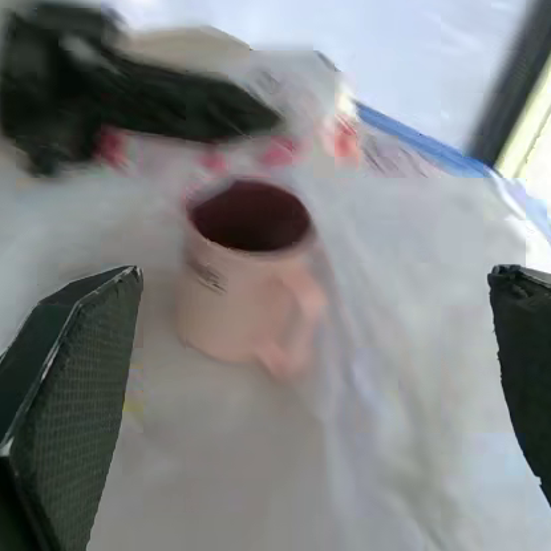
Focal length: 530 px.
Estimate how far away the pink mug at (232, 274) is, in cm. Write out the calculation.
Actual size ≈ 7.7 cm
Opposite edges: (184, 269), (319, 285)
Size in the image = sqrt((319 - 184)^2 + (285 - 269)^2) = 136 px
Distance from the camera = focal length * actual size / size in the image = 530 * 7.7 / 136 = 30.0 cm
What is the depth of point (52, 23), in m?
0.191
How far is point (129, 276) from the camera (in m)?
0.096
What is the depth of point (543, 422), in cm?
8.0
